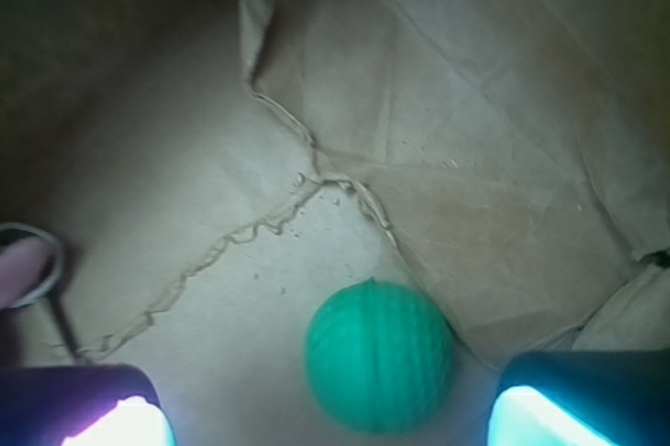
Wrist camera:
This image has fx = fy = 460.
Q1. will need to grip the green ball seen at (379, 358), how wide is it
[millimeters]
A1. That'd be about 43 millimeters.

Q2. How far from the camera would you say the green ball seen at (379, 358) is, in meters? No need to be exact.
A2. I'd estimate 0.12 meters.

